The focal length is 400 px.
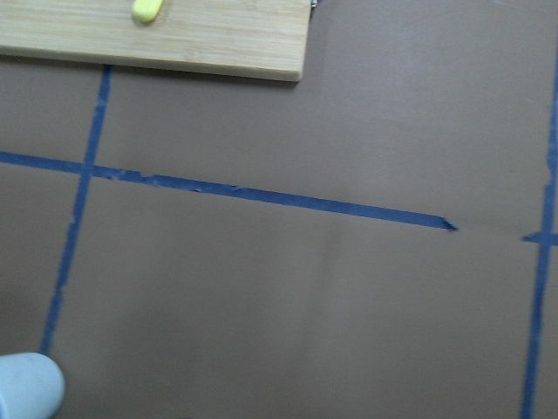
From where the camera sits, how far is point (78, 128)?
14.01 inches

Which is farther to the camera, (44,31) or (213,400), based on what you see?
(44,31)

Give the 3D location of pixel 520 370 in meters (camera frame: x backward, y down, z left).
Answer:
(-0.323, 0.131, -0.194)

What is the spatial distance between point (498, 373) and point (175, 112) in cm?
34.6

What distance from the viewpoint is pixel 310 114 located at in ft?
1.156

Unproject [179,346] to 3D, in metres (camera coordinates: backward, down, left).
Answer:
(-0.332, 0.113, 0.083)

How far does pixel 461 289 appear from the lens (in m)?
0.332

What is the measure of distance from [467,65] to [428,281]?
0.192 metres

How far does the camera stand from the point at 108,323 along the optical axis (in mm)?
335

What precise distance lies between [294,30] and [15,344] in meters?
0.355

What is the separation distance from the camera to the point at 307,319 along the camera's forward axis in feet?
1.089

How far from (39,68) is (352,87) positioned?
28.2 centimetres

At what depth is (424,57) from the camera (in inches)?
14.02

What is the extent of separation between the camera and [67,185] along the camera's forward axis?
13.77 inches

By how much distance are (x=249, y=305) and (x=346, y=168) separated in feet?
0.464

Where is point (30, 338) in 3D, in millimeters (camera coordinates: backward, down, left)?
(-335, 108, 208)

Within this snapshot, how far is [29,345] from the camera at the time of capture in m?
0.335

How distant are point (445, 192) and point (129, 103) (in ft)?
0.937

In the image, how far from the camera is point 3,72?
36.4 cm

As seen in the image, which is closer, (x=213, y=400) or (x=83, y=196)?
(x=213, y=400)
